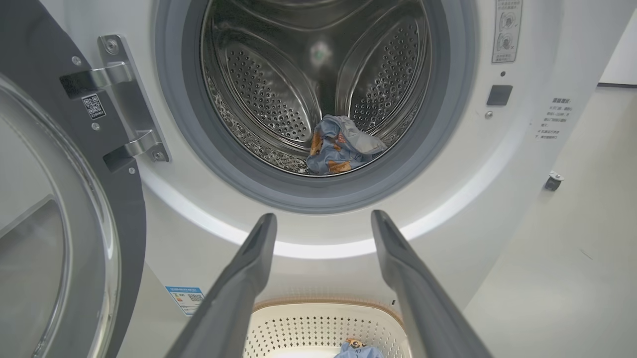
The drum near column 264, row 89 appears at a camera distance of 23 in.
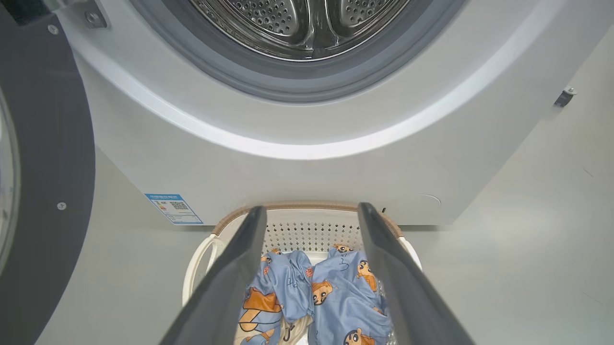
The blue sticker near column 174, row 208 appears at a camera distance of 17 in.
